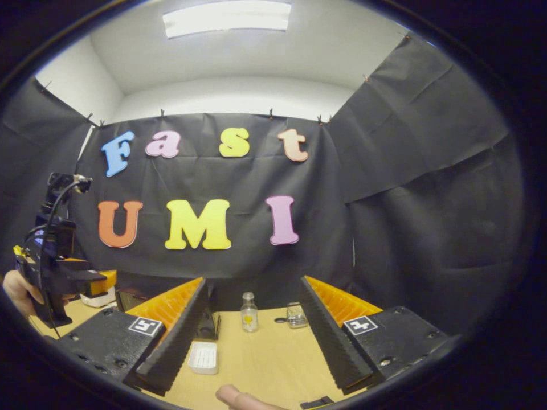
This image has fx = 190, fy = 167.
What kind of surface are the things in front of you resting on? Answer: A light wooden tabletop
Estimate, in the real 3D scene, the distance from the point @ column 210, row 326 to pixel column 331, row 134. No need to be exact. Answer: Around 1461mm
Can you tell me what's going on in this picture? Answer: A gripper with black and orange jaws is open over a light wooden table with a small glass bottle and other items, in front of black cloth decorated with colourful letters, while a hand and another device show at the left.
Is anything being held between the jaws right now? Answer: No, the jaws are open and empty
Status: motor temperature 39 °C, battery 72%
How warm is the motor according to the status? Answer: The motor temperature is 39 °C.
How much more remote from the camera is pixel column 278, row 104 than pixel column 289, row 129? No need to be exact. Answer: Around 617mm
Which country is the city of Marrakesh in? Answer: Marrakesh is in Morocco.
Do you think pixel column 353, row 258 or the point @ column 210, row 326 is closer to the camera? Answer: The point @ column 210, row 326
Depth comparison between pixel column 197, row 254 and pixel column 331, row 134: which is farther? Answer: Pixel column 331, row 134
